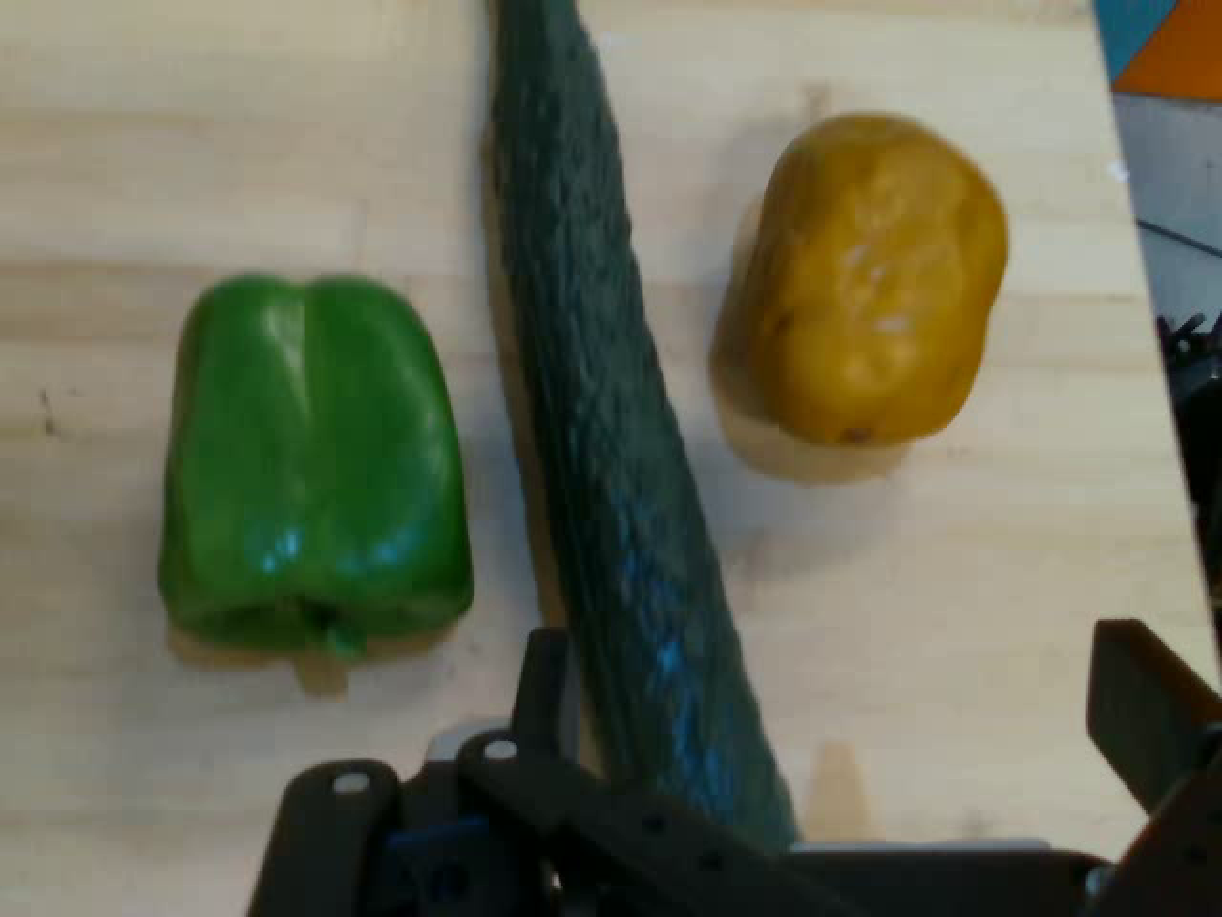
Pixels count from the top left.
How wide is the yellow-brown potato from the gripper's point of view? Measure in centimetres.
6.2 cm
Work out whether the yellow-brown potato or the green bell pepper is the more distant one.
The yellow-brown potato
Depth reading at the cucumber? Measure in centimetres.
26.3 cm
